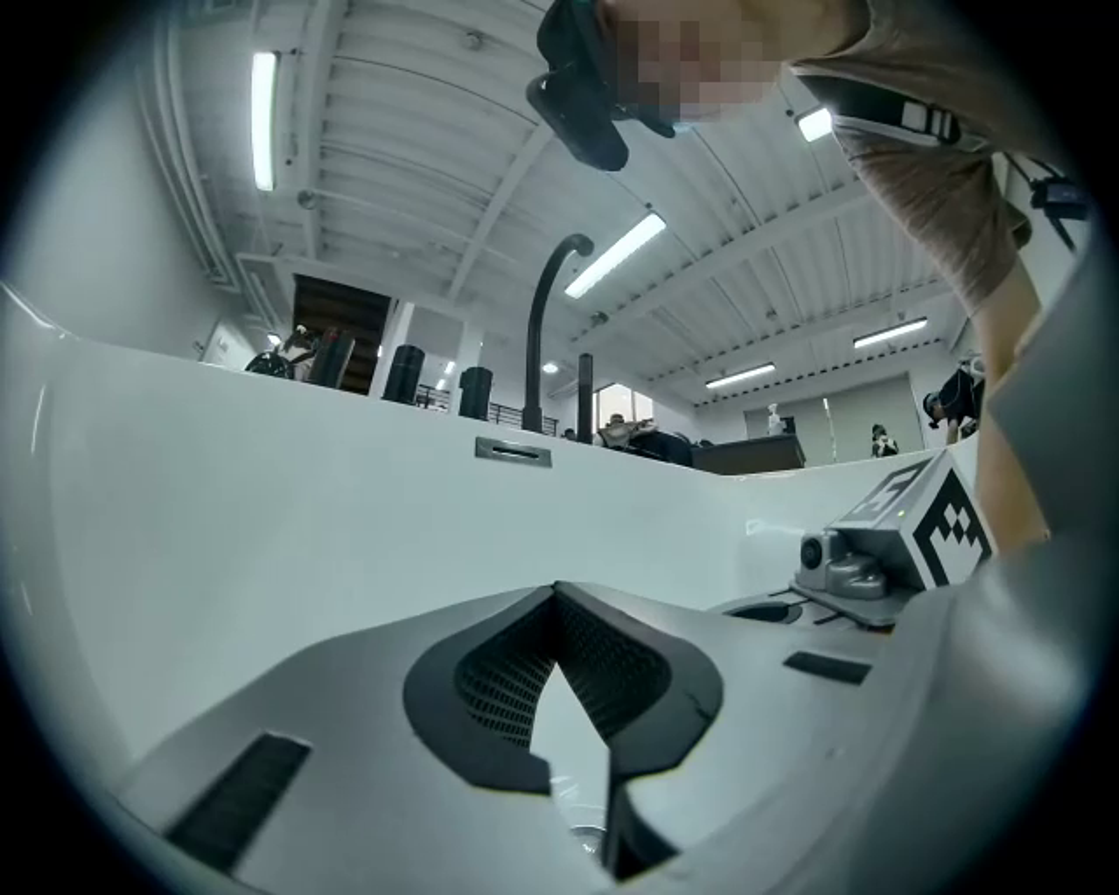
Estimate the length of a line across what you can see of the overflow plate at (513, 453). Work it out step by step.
Physical size ≈ 11.2 cm
Opposite edges: (474, 446), (552, 459)
Size in the image = √((552 − 474)² + (459 − 446)²) = 79 px
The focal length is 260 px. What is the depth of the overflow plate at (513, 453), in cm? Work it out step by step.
Depth = focal length × physical size ÷ size in the image = 260 × 11.2 ÷ 79 = 36.9 cm
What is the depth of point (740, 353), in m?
3.668
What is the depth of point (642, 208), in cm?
177.9
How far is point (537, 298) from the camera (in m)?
0.430
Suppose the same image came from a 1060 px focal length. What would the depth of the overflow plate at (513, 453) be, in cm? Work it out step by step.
Depth = focal length × physical size ÷ size in the image = 1060 × 11.2 ÷ 79 = 150.3 cm
